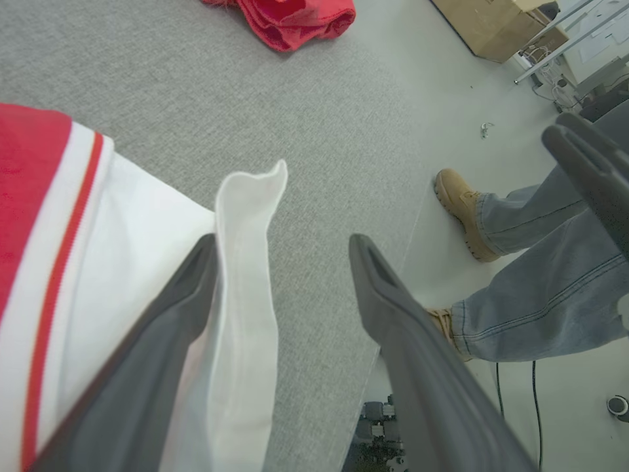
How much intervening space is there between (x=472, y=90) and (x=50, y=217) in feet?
6.04

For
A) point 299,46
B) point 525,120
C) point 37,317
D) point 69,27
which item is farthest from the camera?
point 525,120

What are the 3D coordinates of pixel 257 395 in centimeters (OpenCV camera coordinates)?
(-2.4, 6.8, 13.6)

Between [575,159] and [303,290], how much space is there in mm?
136

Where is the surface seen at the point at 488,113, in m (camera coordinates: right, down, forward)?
(0.799, -0.566, 1.541)

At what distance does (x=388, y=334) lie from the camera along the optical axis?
0.260ft

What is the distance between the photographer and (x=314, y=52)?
267mm

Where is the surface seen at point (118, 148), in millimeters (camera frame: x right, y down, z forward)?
(-89, -40, 133)

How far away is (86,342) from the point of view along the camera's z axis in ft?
0.33

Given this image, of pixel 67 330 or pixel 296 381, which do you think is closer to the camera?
pixel 67 330

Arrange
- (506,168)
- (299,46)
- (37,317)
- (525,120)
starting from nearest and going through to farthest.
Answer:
(37,317), (299,46), (506,168), (525,120)

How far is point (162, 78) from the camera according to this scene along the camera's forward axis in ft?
0.53

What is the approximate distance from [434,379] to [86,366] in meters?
0.10

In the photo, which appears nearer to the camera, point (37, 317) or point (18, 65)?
point (37, 317)

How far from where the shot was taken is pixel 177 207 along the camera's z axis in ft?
0.45

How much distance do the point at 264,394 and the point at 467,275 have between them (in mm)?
875

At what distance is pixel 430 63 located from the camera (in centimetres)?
147.4

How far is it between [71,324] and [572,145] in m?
0.21

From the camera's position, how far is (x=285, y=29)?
0.22m

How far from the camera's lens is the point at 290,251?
0.17 m

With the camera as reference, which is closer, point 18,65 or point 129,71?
point 18,65

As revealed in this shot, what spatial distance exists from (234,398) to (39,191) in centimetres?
10.5

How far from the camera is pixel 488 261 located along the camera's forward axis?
95.1 cm
